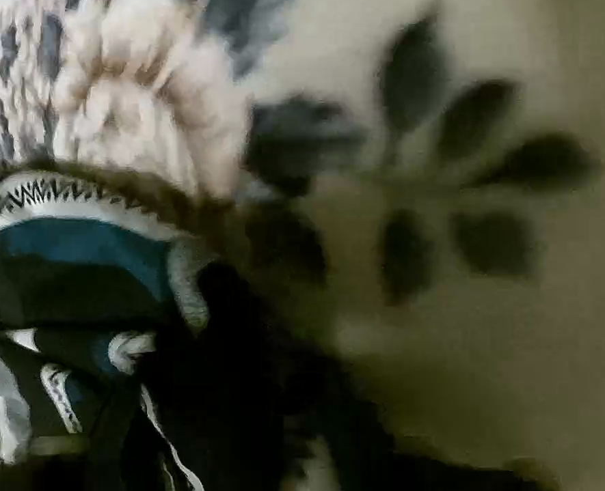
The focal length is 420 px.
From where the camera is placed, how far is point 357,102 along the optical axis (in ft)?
0.25

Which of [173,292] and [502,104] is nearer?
[502,104]

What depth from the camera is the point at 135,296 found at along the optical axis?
10.6 cm

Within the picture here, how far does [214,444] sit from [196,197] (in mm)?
62

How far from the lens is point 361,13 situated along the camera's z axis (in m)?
0.07

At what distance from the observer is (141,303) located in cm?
10.5

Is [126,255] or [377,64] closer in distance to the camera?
[377,64]

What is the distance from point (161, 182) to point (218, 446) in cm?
7.1

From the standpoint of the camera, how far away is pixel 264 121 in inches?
3.46

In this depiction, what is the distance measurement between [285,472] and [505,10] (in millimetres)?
113

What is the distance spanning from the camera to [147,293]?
0.10 meters

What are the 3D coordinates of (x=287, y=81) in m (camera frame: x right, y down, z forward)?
(-0.002, -0.034, 0.082)

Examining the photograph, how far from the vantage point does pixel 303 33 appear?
0.252 feet

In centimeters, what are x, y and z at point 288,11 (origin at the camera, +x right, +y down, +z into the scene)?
(-0.1, -4.7, 7.6)

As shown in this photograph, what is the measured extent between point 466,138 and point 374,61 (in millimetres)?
22

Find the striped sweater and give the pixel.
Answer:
[65,311]

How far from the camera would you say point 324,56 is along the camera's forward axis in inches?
3.01
